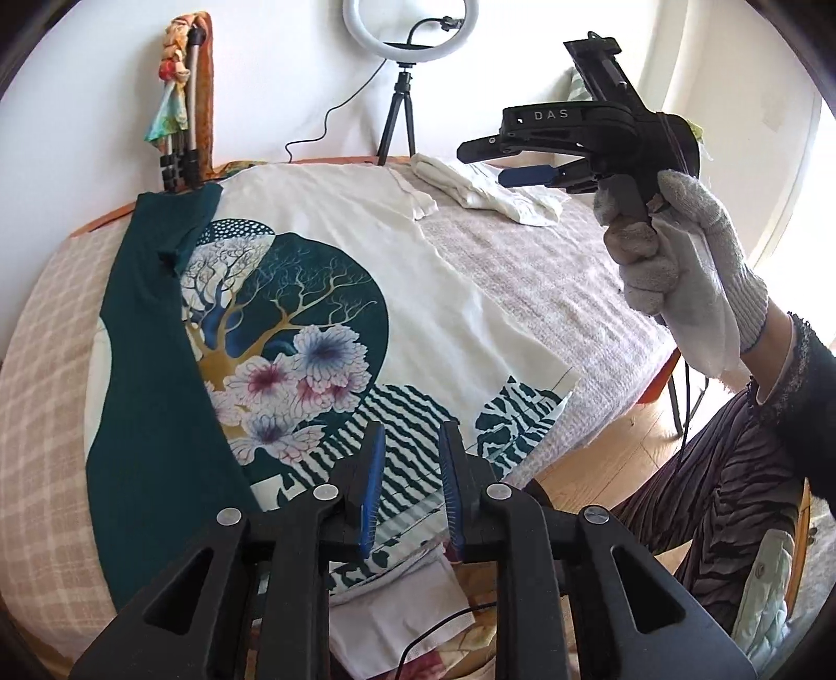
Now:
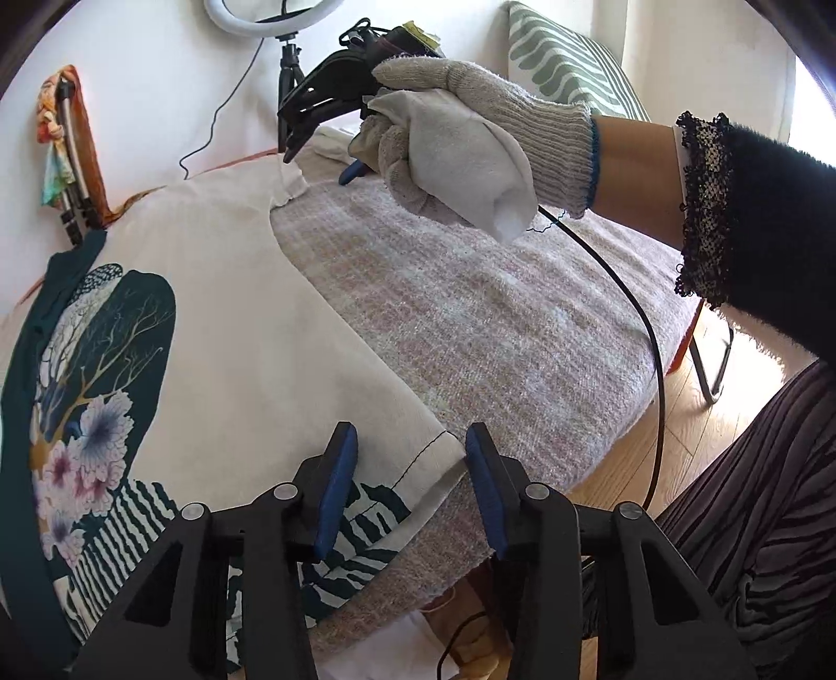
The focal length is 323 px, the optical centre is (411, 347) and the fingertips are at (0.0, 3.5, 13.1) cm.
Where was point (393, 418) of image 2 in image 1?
[547, 361]
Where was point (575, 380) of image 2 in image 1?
[610, 363]
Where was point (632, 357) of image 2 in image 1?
[637, 359]
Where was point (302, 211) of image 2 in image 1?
[437, 229]
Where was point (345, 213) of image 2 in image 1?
[470, 240]
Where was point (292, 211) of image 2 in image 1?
[429, 227]
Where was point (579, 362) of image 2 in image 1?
[612, 356]
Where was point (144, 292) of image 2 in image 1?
[322, 255]
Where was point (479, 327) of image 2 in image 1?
[565, 329]
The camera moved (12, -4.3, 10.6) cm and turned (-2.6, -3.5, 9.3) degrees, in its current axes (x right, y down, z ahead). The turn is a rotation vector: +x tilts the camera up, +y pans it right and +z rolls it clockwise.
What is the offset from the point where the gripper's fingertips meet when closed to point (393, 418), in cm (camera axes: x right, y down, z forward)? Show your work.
In image 1: (547, 361)
Lens distortion: too large to triangulate
Depth ≈ 12.0 cm
Right of the camera = (x - centre x) * depth / focal length = (393 - 411) * 12.0 / 323 = -0.7 cm
Down from the camera = (y - centre y) * depth / focal length = (418 - 347) * 12.0 / 323 = 2.6 cm
From the fingertips = (right, down, depth) - fingertips = (-0.7, 2.6, 12.0) - (0.0, 3.5, 13.1) = (-0.7, -0.9, -1.1) cm
Between the fingers? maybe
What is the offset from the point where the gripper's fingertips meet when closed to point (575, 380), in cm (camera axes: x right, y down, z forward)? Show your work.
In image 1: (610, 363)
Lens distortion: too large to triangulate
Depth ≈ 13.9 cm
Right of the camera ≈ 7.8 cm
Down from the camera ≈ 1.6 cm
From the fingertips = (right, down, depth) - fingertips = (7.8, 1.6, 13.9) - (0.0, 3.5, 13.1) = (7.8, -1.9, 0.8) cm
Between the fingers? no
